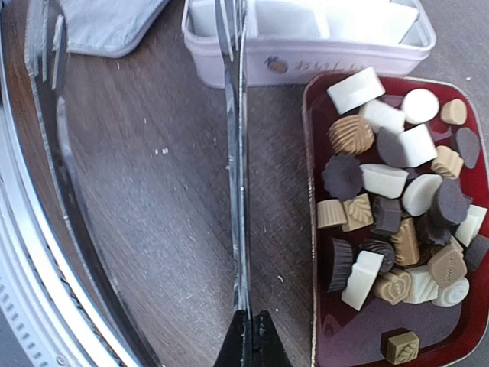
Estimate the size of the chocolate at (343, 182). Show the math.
True size ~ 2.9 cm
Opposite edges: (337, 156), (347, 200)
Size in pixels = sqrt((347 - 337)**2 + (200 - 156)**2) = 45 px
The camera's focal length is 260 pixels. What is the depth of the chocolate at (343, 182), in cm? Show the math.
Depth = focal length * true size / size in pixels = 260 * 2.9 / 45 = 16.8 cm
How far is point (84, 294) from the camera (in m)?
0.170
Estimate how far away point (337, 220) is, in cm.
15.1
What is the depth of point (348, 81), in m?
0.163
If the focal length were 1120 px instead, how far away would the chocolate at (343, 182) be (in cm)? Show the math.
Depth = focal length * true size / size in pixels = 1120 * 2.9 / 45 = 72.2 cm
